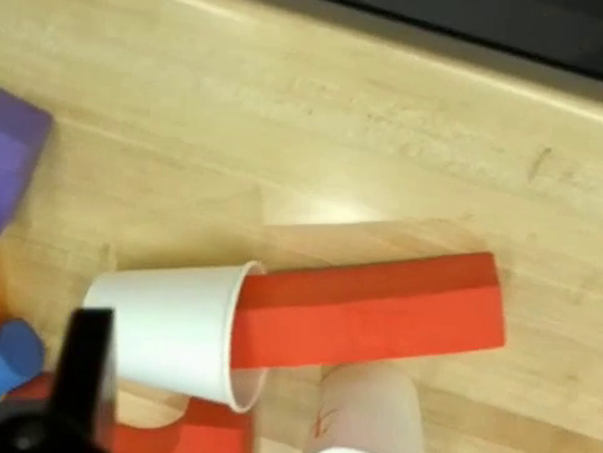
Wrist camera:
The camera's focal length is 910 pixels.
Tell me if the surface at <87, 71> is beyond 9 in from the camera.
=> yes
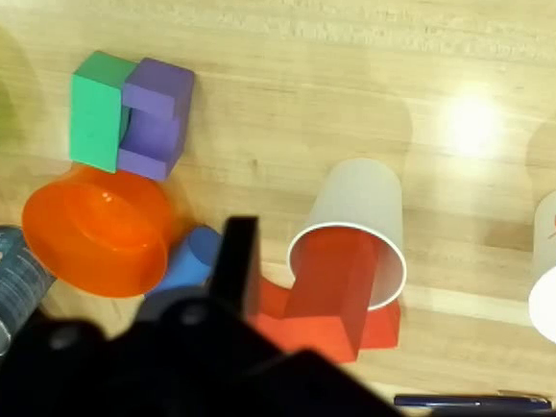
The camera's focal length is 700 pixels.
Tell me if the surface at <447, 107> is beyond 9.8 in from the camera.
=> yes
